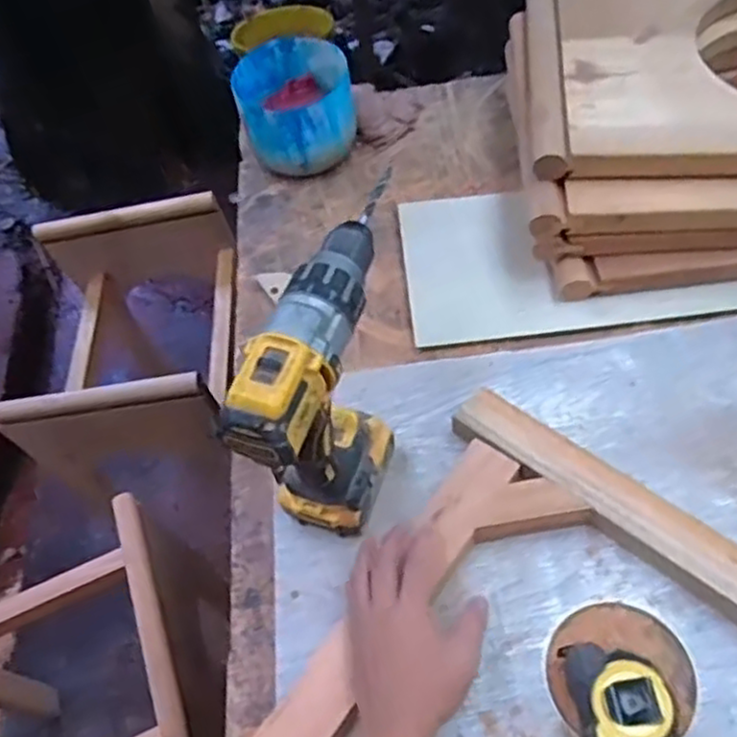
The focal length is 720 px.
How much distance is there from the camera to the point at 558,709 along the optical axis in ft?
1.95

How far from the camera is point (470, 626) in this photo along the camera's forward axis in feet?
1.83

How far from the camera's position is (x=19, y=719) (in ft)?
5.05

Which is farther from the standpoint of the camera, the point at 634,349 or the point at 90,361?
the point at 90,361

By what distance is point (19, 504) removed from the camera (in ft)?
6.61

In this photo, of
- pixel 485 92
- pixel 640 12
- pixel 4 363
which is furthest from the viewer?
pixel 4 363

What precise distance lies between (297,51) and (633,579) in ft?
2.66

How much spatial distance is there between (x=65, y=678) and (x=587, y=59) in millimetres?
1556

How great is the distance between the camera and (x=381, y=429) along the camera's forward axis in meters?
0.70

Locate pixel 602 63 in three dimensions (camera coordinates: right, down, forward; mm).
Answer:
(279, -363, 860)

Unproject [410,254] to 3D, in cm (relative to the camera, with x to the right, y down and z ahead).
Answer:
(5.5, -15.1, 95.6)

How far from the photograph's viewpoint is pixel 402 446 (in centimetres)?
75.9

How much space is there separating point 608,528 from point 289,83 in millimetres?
752

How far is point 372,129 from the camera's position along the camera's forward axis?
3.413ft

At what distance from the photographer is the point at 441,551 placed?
617mm

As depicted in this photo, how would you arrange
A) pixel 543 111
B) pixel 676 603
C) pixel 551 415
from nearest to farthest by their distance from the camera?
pixel 676 603 → pixel 551 415 → pixel 543 111

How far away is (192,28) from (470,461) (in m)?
1.92

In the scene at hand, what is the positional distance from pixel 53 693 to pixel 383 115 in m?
1.37

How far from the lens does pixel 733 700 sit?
23.17 inches

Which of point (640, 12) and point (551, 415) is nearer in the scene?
point (551, 415)

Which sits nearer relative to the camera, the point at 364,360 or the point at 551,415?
the point at 551,415

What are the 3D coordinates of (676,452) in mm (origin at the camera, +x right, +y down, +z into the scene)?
(302, 83, 709)

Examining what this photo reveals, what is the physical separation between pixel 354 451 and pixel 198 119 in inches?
76.22
